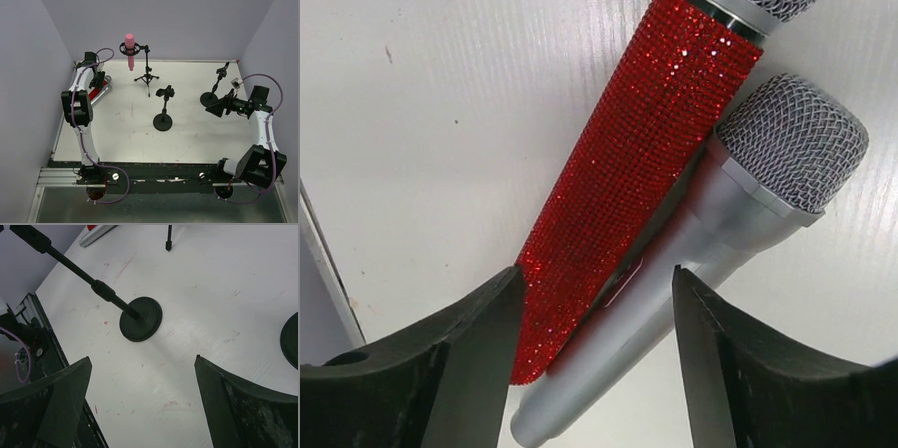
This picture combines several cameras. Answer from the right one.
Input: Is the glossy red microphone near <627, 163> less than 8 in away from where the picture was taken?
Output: Yes
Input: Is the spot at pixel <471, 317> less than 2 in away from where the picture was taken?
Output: No
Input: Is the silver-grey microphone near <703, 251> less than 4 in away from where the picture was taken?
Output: No
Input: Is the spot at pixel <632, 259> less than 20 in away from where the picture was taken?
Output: Yes
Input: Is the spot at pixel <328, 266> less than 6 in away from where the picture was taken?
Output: No
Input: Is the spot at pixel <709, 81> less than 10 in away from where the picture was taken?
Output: Yes
